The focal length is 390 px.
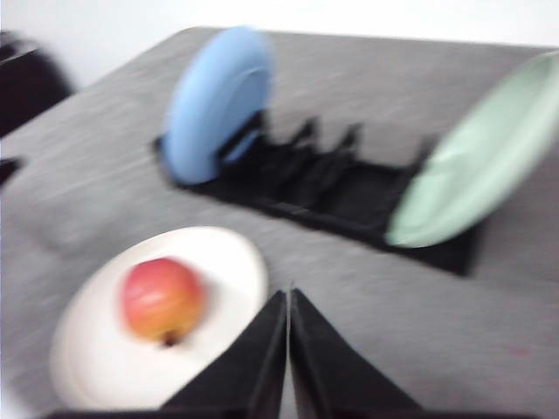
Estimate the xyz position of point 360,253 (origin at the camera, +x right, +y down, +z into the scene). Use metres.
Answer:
(0.078, 0.048, 0.421)

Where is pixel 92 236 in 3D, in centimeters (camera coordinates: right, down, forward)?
(-25.6, 3.6, 52.1)

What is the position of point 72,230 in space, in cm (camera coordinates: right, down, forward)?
(-29.0, 2.9, 53.6)

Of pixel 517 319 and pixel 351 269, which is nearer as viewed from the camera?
pixel 517 319

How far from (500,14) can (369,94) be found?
251 mm

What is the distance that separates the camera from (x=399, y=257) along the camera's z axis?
408mm

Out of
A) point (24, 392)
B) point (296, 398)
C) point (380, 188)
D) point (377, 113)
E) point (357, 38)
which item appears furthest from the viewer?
point (357, 38)

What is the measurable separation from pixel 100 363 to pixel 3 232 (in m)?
0.316

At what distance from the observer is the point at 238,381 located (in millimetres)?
74

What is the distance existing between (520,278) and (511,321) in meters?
0.049

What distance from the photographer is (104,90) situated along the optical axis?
2.797 feet

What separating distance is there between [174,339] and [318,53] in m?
0.625

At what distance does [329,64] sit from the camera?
0.744 metres

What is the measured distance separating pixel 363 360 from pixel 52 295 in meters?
0.479

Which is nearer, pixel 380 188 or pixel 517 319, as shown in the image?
pixel 517 319

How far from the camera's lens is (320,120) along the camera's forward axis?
61.7cm

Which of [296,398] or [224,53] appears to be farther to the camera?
[224,53]

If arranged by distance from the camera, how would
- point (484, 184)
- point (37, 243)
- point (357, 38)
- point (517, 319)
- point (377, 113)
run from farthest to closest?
point (357, 38) > point (377, 113) > point (37, 243) > point (517, 319) > point (484, 184)

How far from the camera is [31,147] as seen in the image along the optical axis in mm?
726

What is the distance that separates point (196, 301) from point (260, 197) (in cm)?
15.8

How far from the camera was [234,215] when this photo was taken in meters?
0.500

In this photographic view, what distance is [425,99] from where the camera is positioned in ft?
1.967

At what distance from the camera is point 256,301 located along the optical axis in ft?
1.282
